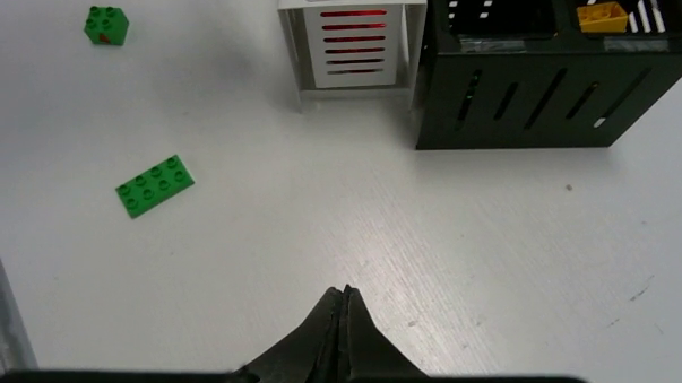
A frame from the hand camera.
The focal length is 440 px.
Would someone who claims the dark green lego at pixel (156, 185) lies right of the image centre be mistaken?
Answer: Yes.
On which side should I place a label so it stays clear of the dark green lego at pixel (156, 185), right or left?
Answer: Right.
